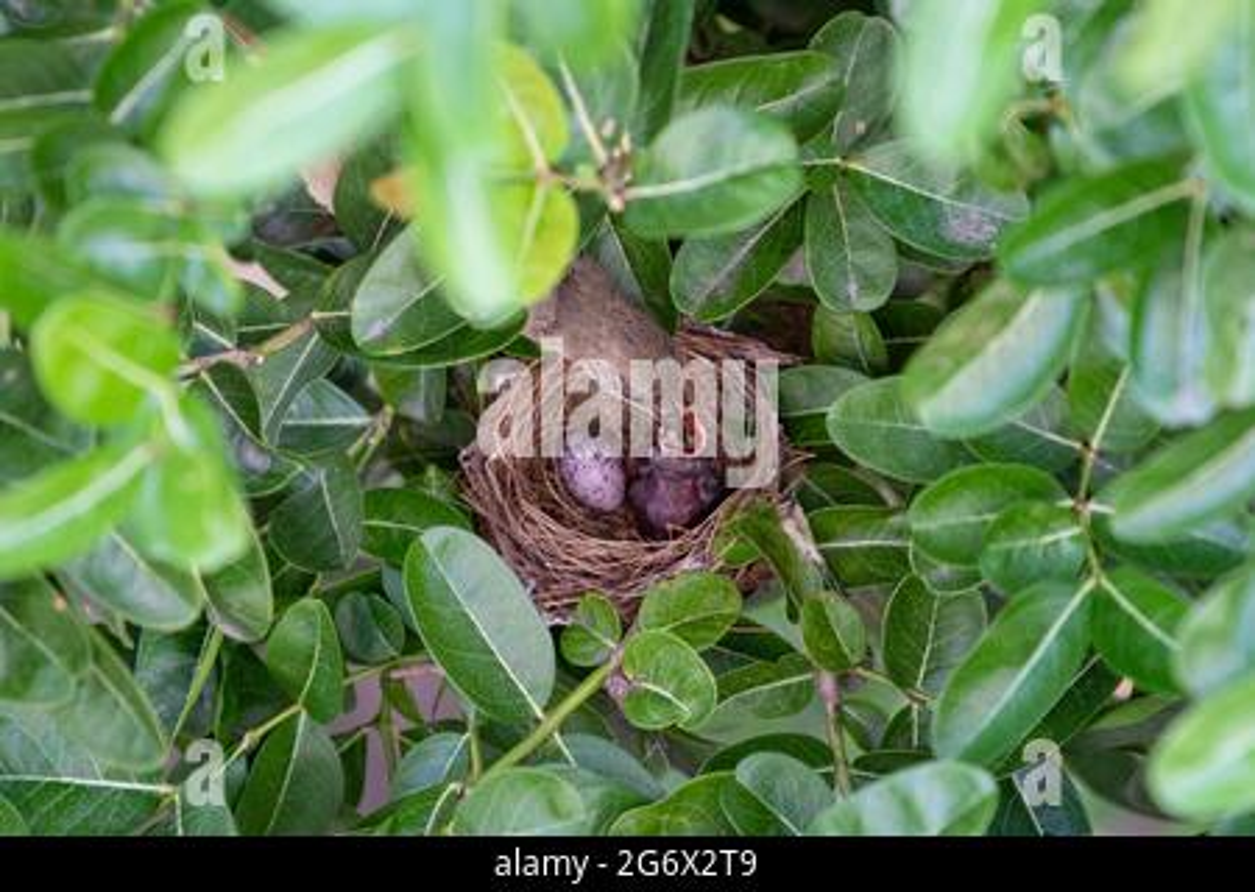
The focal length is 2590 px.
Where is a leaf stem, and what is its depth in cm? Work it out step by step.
Pixel: (553, 720)
Endpoints: (483, 779), (612, 664)
Size in pixels = √((612 - 483)² + (779 - 664)²) = 173 px
Actual size ≈ 3.8 cm
Depth = focal length × actual size / size in pixels = 2590 × 3.8 / 173 = 56.9 cm
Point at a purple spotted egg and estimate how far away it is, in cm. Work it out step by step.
Pixel: (592, 475)
Endpoints: (567, 441), (617, 508)
Size in pixels = √((617 - 567)² + (508 - 441)²) = 84 px
Actual size ≈ 2.3 cm
Depth = focal length × actual size / size in pixels = 2590 × 2.3 / 84 = 70.9 cm
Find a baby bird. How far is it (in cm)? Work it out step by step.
Pixel: (673, 491)
Endpoints: (637, 511), (718, 472)
Size in pixels = √((718 - 637)² + (511 - 472)²) = 90 px
Actual size ≈ 2.4 cm
Depth = focal length × actual size / size in pixels = 2590 × 2.4 / 90 = 69.1 cm
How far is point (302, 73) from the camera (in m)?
0.38
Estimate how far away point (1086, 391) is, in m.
0.49
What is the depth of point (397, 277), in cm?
52.5
